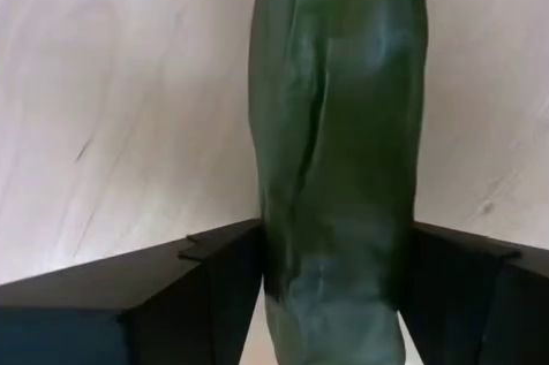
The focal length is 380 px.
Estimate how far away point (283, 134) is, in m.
0.074
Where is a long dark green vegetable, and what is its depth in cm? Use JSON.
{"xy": [338, 50], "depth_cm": 6.7}
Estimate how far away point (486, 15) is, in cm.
7.3
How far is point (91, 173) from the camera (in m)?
0.084
